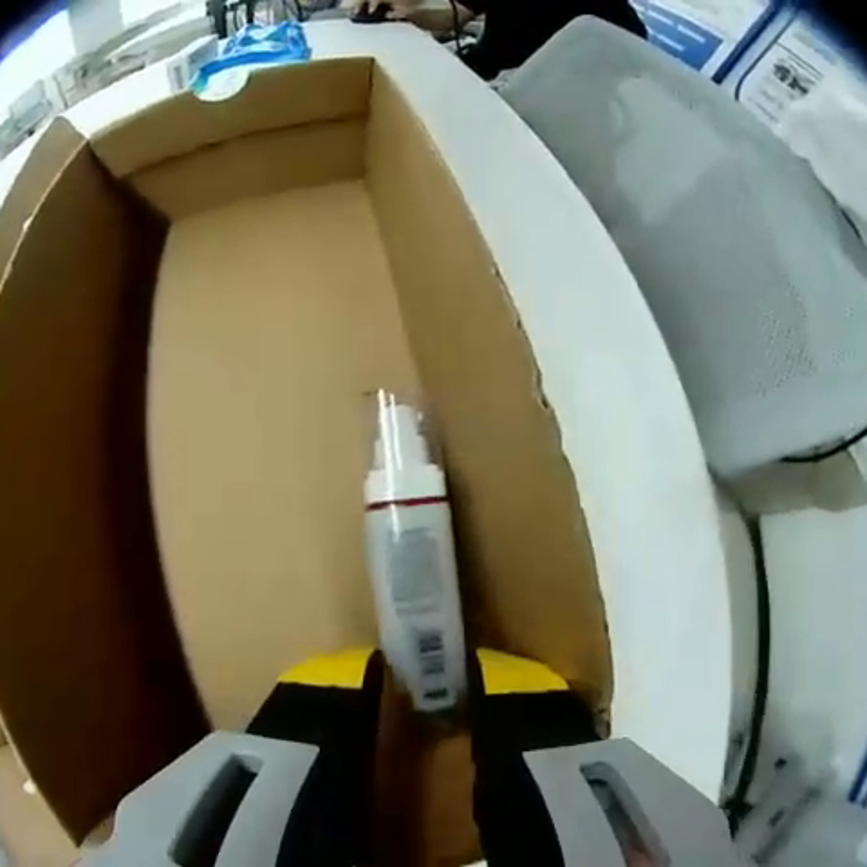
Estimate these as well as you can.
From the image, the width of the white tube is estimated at 26 mm.
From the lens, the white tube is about 109 mm away.
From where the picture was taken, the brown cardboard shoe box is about 153 mm away.
